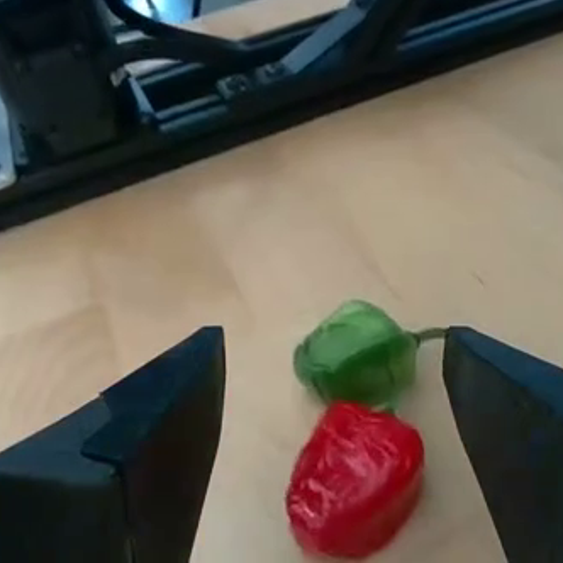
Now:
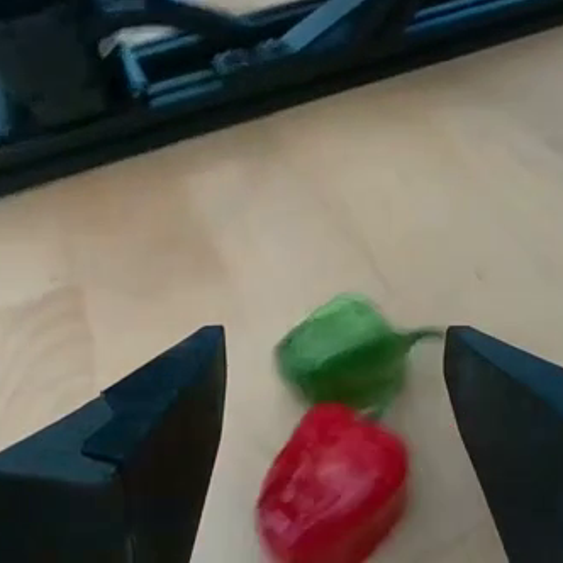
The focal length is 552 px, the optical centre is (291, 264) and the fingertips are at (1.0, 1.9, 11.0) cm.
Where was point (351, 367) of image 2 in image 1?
[364, 367]
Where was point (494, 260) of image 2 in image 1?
[492, 263]
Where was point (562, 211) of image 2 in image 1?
[554, 215]
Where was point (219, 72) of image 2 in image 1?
[223, 96]
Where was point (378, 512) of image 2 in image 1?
[396, 499]
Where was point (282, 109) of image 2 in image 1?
[283, 129]
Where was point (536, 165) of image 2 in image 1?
[528, 172]
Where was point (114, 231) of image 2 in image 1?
[131, 252]
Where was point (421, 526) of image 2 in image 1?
[436, 512]
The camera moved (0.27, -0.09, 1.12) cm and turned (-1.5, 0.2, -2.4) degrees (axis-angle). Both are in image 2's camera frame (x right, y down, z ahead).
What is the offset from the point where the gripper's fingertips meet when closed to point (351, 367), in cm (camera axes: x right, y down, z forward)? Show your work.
Same point in image 1: (364, 367)
Lens distortion: small, but the point shifts too little to triangulate reliably
Depth by eye ≈ 13.9 cm
Right of the camera = (x − centre x) × depth / focal length = (351 − 291) × 13.9 / 552 = 1.5 cm
Down from the camera = (y − centre y) × depth / focal length = (367 − 264) × 13.9 / 552 = 2.6 cm
Offset = (right, down, depth) − fingertips = (1.5, 2.6, 13.9) − (1.0, 1.9, 11.0) = (0.5, 0.7, 2.9) cm
Between the fingers? no
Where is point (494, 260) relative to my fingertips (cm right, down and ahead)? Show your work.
Same point in image 1: (492, 263)
Lens distortion: small
Without the rotation = (492, 263) rotated by (1.5, -0.2, 2.4) degrees = (490, 257)
Disparity in x = 490 − 494 = -4 px, too small to triangulate
Depth by eye ≈ 16.8 cm
Right of the camera = (x − centre x) × depth / focal length = (494 − 291) × 16.8 / 552 = 6.2 cm
Down from the camera = (y − centre y) × depth / focal length = (260 − 264) × 16.8 / 552 = -0.1 cm
Offset = (right, down, depth) − fingertips = (6.2, -0.1, 16.8) − (1.0, 1.9, 11.0) = (5.2, -2.0, 5.8) cm
Between the fingers? no
